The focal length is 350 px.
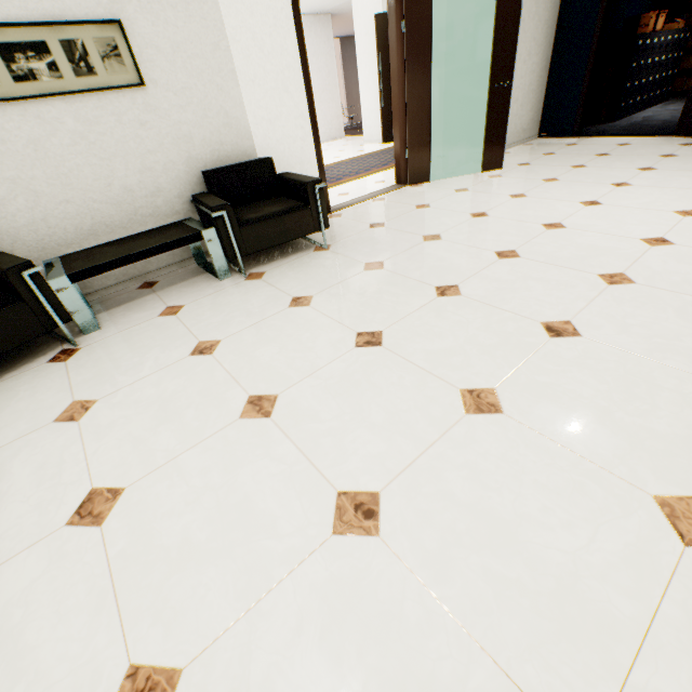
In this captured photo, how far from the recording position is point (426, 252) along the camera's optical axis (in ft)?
9.85

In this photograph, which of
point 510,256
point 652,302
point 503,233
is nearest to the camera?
point 652,302

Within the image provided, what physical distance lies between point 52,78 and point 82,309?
165cm

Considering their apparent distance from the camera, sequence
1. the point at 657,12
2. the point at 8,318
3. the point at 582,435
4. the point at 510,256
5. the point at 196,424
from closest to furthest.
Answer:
the point at 582,435, the point at 196,424, the point at 8,318, the point at 510,256, the point at 657,12

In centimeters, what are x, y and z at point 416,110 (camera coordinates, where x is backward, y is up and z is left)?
(-446, 303, -91)

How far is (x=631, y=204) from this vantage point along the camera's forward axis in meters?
3.26

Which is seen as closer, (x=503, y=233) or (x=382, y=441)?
(x=382, y=441)

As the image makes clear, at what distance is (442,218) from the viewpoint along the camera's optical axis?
365 cm

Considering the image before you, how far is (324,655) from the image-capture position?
93cm

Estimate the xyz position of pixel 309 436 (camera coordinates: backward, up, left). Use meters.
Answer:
(-1.54, -0.40, 0.16)

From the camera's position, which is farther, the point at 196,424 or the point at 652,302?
the point at 652,302

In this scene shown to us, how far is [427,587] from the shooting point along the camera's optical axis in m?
1.03

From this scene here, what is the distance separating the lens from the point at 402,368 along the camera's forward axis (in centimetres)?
183

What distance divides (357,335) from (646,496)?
4.79 ft

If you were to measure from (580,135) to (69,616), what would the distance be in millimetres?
8695

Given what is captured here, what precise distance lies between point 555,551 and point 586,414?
630 millimetres

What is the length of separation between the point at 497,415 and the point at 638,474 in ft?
1.60

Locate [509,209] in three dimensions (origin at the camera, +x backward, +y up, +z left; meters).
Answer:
(-3.62, 1.43, -1.71)

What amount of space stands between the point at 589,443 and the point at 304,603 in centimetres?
117

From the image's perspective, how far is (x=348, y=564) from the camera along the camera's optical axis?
1103 mm

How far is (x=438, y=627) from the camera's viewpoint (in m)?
0.95

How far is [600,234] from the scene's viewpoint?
9.30ft
